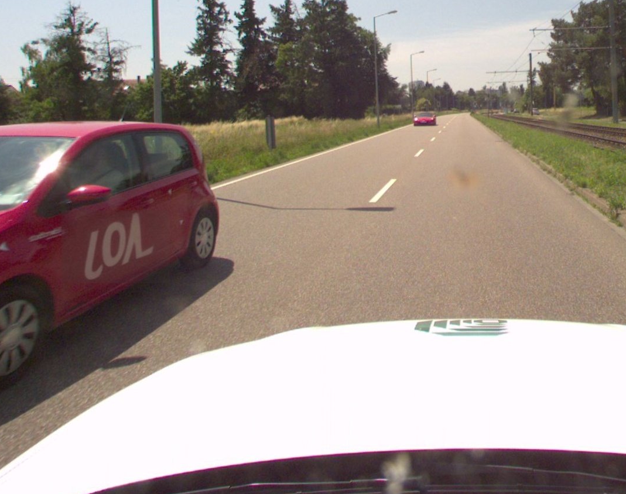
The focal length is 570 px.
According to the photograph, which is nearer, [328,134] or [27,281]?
[27,281]

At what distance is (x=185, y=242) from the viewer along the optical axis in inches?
229

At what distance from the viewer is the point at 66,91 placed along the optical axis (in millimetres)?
86781

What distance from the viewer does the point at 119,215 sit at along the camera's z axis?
4.84 m

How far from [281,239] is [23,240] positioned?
3.25 meters

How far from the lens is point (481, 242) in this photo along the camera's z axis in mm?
6391

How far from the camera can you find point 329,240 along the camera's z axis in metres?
7.03

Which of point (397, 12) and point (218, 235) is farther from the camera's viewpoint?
point (397, 12)

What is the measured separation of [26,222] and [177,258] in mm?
1439

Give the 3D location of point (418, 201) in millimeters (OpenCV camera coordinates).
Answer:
(1767, -690, 9459)

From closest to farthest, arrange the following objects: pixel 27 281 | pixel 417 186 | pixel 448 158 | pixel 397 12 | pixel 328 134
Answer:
1. pixel 27 281
2. pixel 417 186
3. pixel 448 158
4. pixel 328 134
5. pixel 397 12

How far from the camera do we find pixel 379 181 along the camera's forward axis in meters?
12.4

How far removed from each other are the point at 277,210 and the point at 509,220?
12.1ft

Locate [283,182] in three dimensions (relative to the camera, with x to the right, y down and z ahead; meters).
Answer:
(-0.57, -1.38, 12.89)

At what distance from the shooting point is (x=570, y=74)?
214 ft

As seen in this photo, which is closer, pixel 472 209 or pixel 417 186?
pixel 472 209

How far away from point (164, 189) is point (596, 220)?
521 cm

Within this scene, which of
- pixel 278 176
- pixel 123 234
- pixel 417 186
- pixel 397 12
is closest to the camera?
pixel 123 234

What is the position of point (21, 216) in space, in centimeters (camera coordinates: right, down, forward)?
(-188, -25, 447)

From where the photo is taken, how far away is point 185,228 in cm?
574

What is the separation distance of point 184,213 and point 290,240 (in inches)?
69.3

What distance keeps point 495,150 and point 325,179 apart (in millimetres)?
9026

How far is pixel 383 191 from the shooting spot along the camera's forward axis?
10.8 meters
